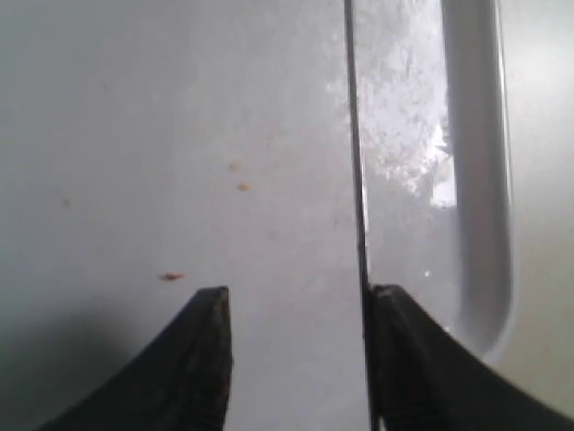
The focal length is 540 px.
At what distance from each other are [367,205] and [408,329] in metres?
0.073

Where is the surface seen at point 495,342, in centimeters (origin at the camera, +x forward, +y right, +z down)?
(19.9, 7.6, 4.6)

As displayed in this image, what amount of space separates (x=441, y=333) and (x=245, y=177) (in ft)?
0.211

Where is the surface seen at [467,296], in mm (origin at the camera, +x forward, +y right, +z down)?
(196, 65, 29)

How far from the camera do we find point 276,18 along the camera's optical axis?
137 millimetres

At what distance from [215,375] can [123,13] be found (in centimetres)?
7.7

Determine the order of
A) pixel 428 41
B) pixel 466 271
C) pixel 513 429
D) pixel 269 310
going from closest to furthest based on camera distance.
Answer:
pixel 513 429 → pixel 269 310 → pixel 428 41 → pixel 466 271

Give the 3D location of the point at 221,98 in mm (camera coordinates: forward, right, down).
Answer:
(131, -16, -29)

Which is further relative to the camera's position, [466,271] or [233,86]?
[466,271]

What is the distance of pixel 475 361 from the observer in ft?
0.281

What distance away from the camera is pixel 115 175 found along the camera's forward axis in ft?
0.389

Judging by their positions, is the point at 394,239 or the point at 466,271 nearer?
the point at 394,239

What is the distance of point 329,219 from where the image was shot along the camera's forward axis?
0.155 metres

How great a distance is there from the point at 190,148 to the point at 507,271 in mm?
132

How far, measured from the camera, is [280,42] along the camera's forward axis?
138mm

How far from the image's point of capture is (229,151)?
5.27 inches

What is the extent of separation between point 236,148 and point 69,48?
0.044m

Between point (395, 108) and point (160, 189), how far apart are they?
80 millimetres

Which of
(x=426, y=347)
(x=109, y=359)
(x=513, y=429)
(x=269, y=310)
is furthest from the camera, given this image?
(x=269, y=310)

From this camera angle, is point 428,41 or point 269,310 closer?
point 269,310

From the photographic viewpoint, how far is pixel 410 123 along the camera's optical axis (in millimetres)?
170

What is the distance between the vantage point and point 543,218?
0.730ft

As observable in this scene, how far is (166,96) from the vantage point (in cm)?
12.3
